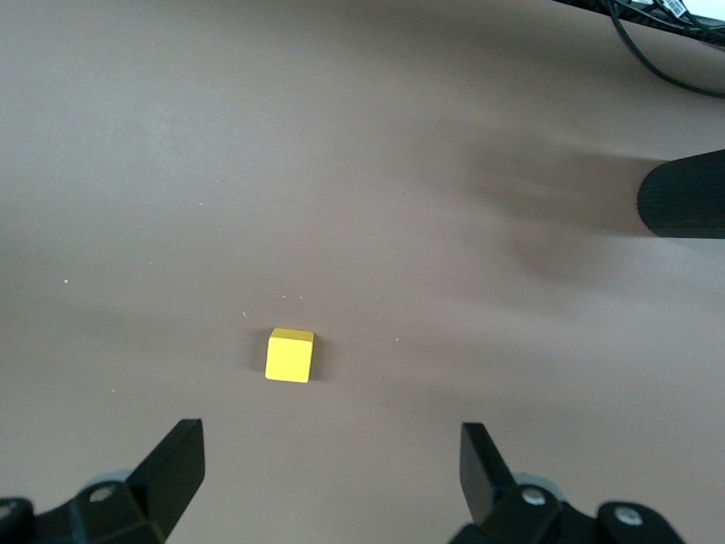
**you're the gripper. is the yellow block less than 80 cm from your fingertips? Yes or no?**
yes

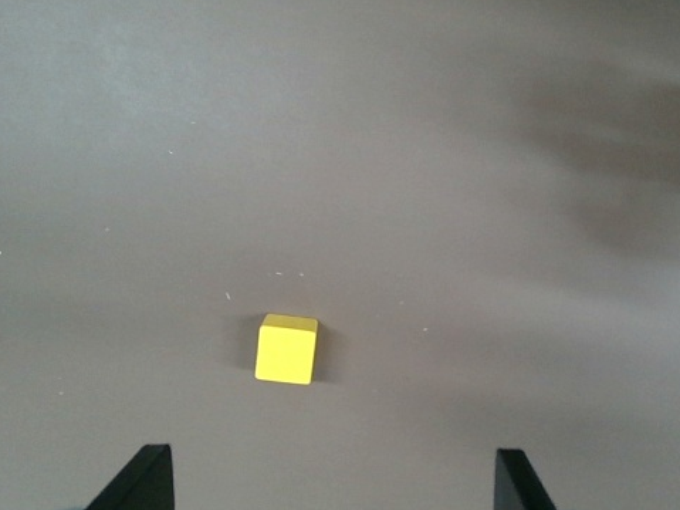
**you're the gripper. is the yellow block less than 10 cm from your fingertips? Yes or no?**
no

